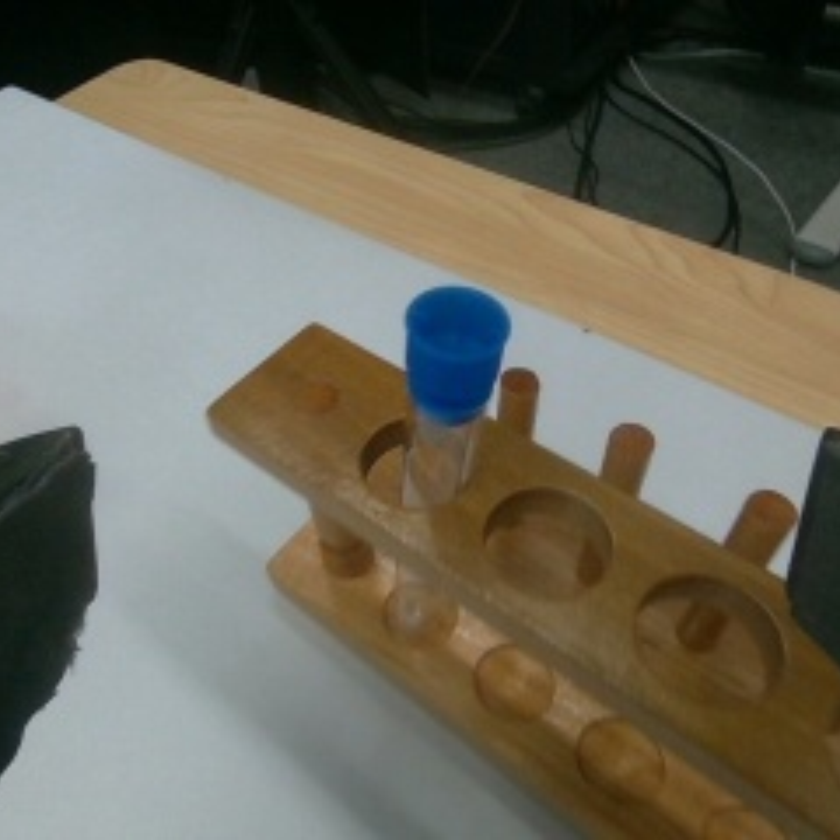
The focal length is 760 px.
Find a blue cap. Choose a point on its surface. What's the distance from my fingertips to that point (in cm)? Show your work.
Where the fingertips would meet: at (423, 463), depth: about 11.2 cm
Blue cap: at (453, 316), depth: about 11.9 cm
Forward = object depth - fingertip depth = 11.9 - 11.2 = 0.7 cm
Right of the fingertips: about 0.5 cm
Down from the fingertips: about -2.2 cm
Distance = sqrt(forward^2 + right^2 + down^2) = sqrt(0.7^2 + 0.5^2 + (-2.2)^2) = 2.4 cm
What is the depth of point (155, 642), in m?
0.224
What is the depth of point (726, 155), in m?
1.434
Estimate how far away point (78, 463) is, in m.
0.081
